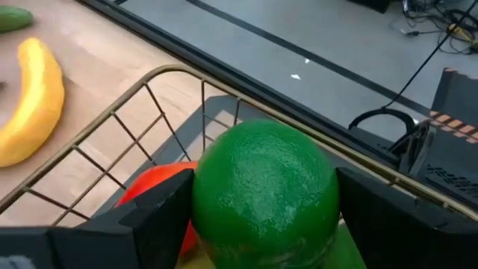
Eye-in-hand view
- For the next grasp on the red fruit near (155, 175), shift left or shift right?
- For alignment with the red fruit near (155, 175), the direction of travel is left.
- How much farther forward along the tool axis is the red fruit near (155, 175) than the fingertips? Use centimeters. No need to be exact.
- The along-axis distance from the fingertips to the red fruit near (155, 175) works out to 4 centimeters.
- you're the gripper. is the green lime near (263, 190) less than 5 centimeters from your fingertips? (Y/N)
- Y
